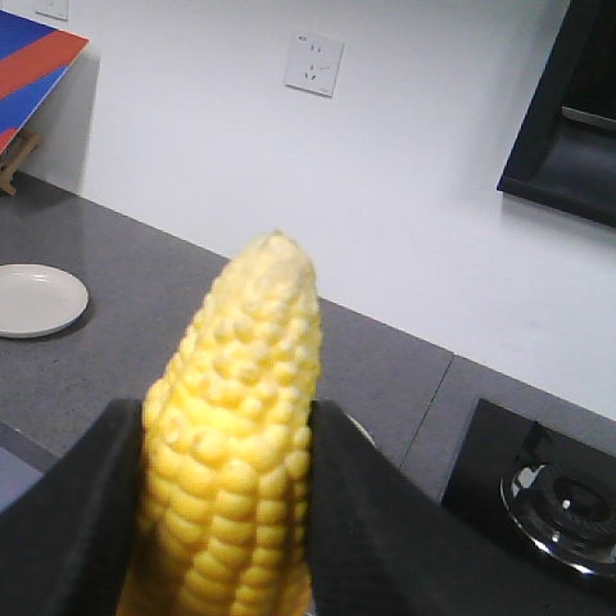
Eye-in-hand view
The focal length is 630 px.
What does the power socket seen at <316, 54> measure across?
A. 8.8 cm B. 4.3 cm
A. 8.8 cm

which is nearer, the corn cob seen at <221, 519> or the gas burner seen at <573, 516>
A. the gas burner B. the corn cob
B. the corn cob

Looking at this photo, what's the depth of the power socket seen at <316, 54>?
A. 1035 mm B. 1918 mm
A. 1035 mm

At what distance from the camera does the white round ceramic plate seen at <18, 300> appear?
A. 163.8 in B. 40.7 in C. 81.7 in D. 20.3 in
B. 40.7 in

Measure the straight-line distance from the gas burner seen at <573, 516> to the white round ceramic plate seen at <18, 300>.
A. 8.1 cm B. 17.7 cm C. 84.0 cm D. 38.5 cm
C. 84.0 cm

